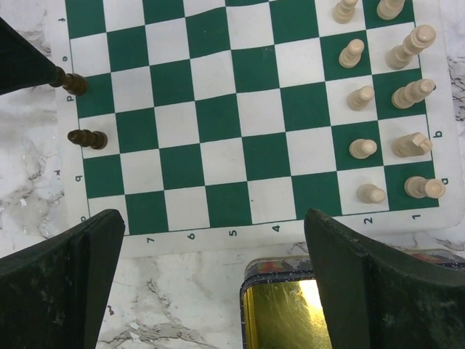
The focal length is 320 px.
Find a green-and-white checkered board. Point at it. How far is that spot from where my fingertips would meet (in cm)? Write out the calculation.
Where the fingertips would meet: pixel (212, 216), depth ≈ 14.9 cm
Green-and-white checkered board: pixel (213, 99), depth ≈ 27.2 cm
Forward = object depth - fingertip depth = 27.2 - 14.9 = 12.3 cm
Right of the fingertips ≈ -0.3 cm
Down from the fingertips ≈ -8.5 cm
Straight-line distance = √(forward² + right² + down²) = √(12.3² + (-0.3)² + (-8.5)²) = 15.0 cm
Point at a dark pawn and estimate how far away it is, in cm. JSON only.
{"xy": [86, 138], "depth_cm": 25.6}
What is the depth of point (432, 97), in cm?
24.8
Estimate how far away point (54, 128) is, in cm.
29.5
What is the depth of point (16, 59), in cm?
19.5
